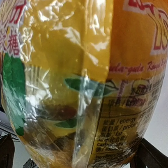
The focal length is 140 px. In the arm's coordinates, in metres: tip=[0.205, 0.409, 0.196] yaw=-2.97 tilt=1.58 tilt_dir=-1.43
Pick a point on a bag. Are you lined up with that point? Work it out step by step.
Bag: at (82, 68)
Spot straight below the gripper: (70, 144)
Offset right in the picture ≈ 0.059 m
Offset up in the picture ≈ -0.013 m, ignoring height (the point only appears above the landing spot because of the viewpoint)
Picture right, in the arm's axes = (cos(yaw), sin(yaw)) = (cos(-2.97), sin(-2.97)) = (-0.985, -0.171)
Picture up, in the arm's axes = (-sin(yaw), cos(yaw)) = (0.171, -0.985)
Move = offset right × picture right + offset up × picture up = 0.059 × (-0.985, -0.171) + (-0.013) × (0.171, -0.985) = (-0.060, 0.003) m
New position = tip + move = (0.205, 0.409) + (-0.060, 0.003) = (0.145, 0.412) m
Distance to move = √((-0.060)² + 0.003²) = 0.060 m
Lined up (within 0.02 m)? 0.060 ≥ 0.02, so no
